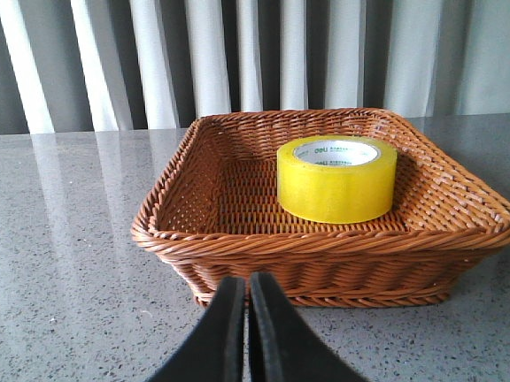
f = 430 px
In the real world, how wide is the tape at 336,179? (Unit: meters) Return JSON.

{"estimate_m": 0.105}

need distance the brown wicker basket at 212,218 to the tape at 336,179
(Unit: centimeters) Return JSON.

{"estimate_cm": 12.0}

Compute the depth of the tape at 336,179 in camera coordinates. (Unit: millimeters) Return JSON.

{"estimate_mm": 361}

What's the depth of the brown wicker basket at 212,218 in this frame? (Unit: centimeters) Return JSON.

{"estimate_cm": 40.0}

